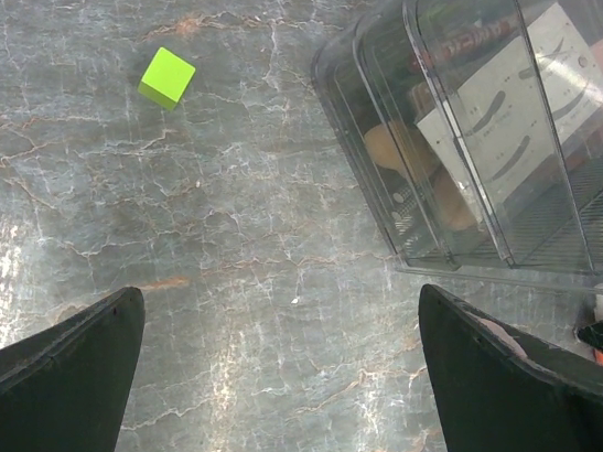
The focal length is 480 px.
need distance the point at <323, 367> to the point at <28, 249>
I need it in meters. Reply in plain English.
About 0.213 meters, straight-line.

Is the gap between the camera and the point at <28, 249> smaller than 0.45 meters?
yes

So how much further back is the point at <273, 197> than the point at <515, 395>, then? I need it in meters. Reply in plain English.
I'd say 0.249 meters.

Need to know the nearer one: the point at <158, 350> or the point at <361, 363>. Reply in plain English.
That would be the point at <158, 350>.

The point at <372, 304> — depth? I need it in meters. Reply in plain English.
It's roughly 0.368 meters from the lens.

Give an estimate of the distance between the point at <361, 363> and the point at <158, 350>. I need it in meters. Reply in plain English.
About 0.153 meters apart.

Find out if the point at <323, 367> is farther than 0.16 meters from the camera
yes

